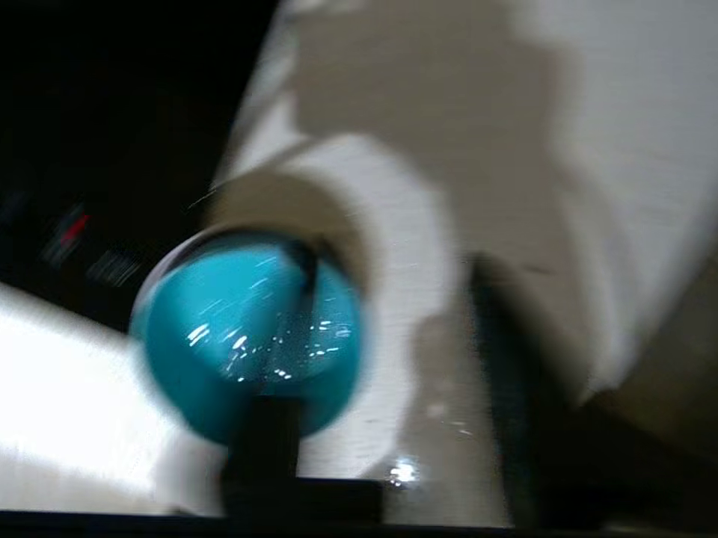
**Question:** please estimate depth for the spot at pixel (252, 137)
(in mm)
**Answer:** About 277 millimetres.

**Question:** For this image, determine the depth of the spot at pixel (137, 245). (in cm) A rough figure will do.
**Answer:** It's 28 centimetres away.

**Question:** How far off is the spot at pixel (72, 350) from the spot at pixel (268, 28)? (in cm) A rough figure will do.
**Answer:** About 23 centimetres, straight-line.

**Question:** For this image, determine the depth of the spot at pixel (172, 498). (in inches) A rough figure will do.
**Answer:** 13 inches from the camera.

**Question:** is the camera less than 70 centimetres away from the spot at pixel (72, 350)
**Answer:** Yes

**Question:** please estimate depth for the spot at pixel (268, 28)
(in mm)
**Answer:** 264 millimetres.

